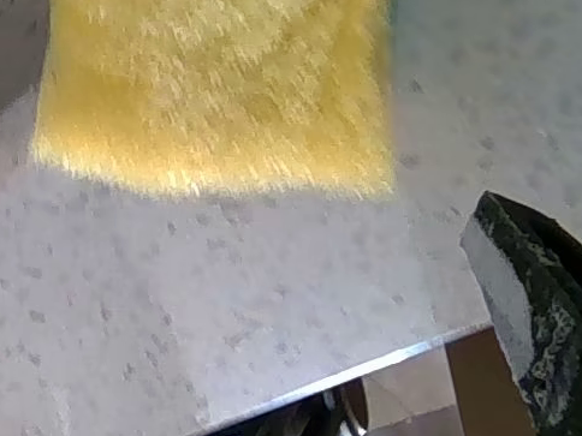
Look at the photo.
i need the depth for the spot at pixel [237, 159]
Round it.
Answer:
Maybe 0.12 meters.
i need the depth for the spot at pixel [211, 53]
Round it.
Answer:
Maybe 0.11 meters.
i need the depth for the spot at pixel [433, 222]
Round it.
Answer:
Maybe 0.16 meters.
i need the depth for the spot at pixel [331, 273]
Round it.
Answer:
Maybe 0.17 meters.
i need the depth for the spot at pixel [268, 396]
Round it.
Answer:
Maybe 0.20 meters.
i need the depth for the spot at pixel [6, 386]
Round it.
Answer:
Maybe 0.19 meters.
